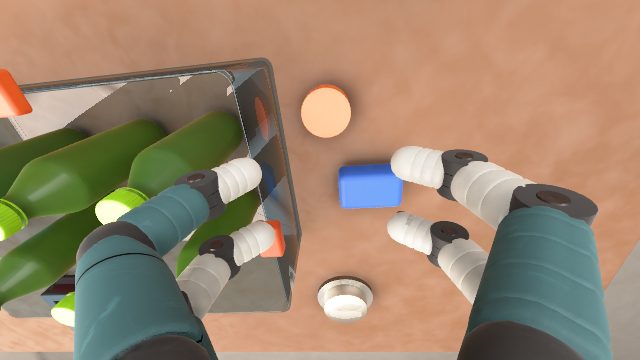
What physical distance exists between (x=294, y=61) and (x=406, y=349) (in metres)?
0.601

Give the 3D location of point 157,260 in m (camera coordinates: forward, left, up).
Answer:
(0.065, 0.041, -0.020)

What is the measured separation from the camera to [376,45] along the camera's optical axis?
272mm

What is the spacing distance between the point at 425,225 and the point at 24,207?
279mm

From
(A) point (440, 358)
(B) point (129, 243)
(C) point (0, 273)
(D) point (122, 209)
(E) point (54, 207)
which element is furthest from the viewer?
(A) point (440, 358)

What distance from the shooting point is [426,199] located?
1.187 feet

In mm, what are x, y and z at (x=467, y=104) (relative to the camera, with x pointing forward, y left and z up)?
(297, -173, 88)

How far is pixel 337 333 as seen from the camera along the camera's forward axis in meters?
0.528

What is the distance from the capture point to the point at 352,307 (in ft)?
1.418

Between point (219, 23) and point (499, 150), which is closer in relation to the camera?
point (219, 23)

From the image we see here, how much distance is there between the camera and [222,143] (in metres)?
0.262

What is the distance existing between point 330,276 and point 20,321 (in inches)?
27.60

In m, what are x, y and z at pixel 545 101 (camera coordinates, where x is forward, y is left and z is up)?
(0.292, -0.259, 0.090)

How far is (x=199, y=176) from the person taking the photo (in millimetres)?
101

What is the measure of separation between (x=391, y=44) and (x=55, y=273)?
0.445 m

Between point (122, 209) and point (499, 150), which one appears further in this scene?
point (499, 150)

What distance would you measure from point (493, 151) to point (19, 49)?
1.891 feet

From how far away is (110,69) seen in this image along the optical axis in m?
0.296

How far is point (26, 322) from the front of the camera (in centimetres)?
55.9

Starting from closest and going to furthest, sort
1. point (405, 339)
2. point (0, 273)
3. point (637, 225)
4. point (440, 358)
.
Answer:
point (0, 273) < point (637, 225) < point (405, 339) < point (440, 358)

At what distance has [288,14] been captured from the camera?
26.2 cm

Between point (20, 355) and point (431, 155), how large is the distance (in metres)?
3.698
